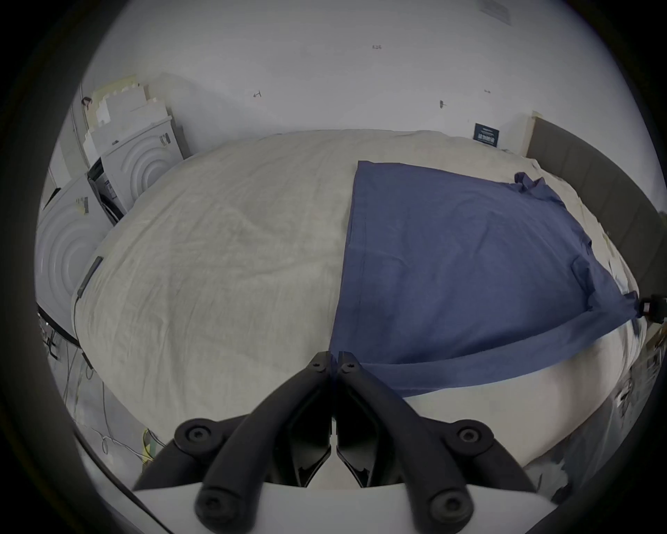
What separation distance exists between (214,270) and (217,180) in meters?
0.38

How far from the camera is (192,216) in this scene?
36.1 cm

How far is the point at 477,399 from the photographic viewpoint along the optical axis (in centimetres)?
12.6

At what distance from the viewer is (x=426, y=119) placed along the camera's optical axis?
0.77 m

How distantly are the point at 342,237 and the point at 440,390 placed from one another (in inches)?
8.68

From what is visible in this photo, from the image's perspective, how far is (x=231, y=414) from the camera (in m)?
0.14

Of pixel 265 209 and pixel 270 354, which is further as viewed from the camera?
pixel 265 209

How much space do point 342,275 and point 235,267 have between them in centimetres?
14.8

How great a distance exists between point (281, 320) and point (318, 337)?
0.04 m

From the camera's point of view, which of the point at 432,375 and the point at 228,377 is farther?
the point at 228,377

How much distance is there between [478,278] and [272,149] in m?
0.73

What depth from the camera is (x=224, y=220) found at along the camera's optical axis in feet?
1.08

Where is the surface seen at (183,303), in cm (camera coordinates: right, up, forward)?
(-20.8, -5.0, 21.8)

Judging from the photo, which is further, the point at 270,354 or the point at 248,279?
the point at 248,279

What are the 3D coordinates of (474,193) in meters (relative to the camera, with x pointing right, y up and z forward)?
(0.287, 0.151, 0.318)

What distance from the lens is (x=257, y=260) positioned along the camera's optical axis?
257 millimetres

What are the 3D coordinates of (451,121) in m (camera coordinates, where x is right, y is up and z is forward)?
(0.632, 0.784, 0.739)

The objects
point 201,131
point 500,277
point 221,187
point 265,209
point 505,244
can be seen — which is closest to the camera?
point 500,277

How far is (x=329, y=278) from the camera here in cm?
23.1

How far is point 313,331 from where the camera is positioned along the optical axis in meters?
0.19

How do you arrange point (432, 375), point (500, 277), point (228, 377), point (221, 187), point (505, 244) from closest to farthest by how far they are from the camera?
point (432, 375) → point (228, 377) → point (500, 277) → point (505, 244) → point (221, 187)

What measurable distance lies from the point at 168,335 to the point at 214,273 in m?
0.11

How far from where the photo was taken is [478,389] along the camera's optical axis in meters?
0.13
